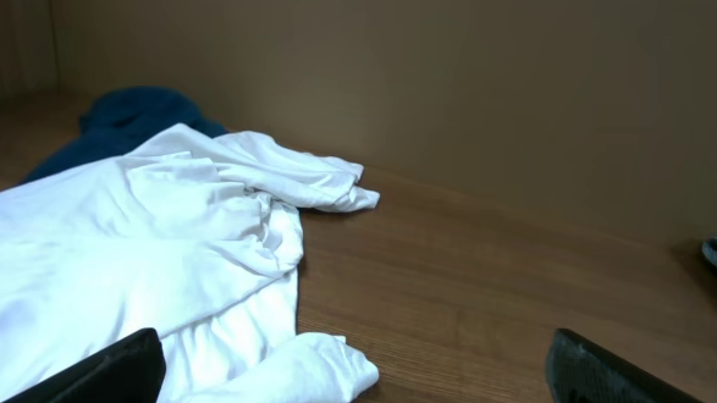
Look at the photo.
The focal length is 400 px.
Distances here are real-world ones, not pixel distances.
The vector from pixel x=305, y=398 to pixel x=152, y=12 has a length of 22.9 inches.
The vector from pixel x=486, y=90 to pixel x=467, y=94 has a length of 1.0 inches.
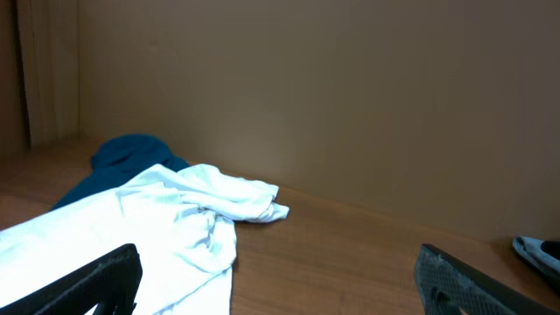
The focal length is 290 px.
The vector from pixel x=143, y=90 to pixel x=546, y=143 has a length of 33.1 inches.
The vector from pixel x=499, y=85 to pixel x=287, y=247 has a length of 19.3 inches.
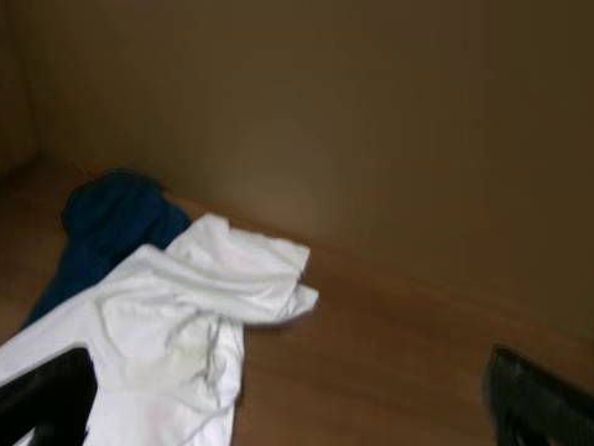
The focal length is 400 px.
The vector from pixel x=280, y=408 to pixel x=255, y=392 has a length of 1.4 inches.
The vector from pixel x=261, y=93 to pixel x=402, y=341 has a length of 16.0 inches.
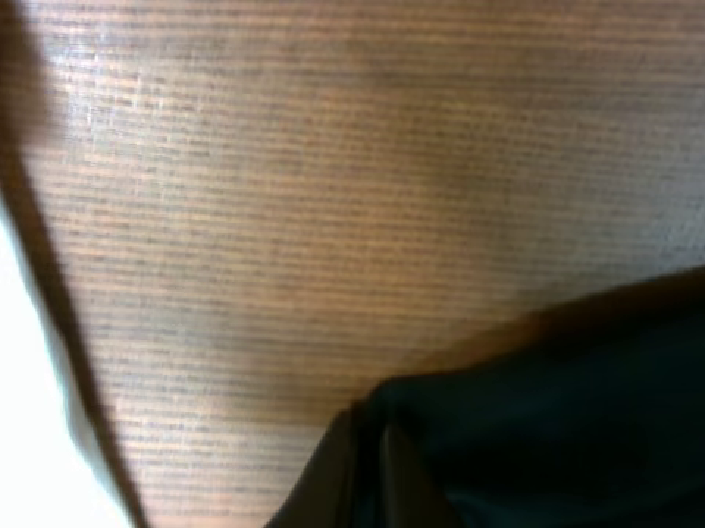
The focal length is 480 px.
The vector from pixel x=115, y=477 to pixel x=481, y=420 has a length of 3.1 inches.
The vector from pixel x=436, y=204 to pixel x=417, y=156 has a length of 0.4 inches.
